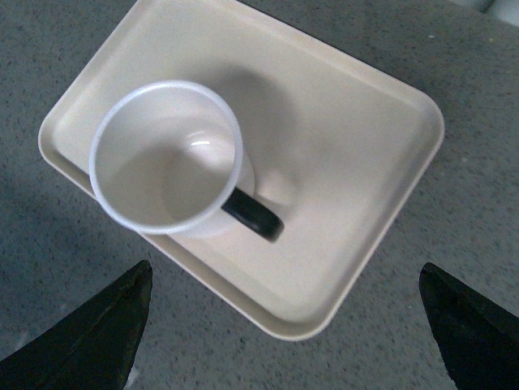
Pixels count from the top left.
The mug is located 205 millimetres from the end effector's fingertips.
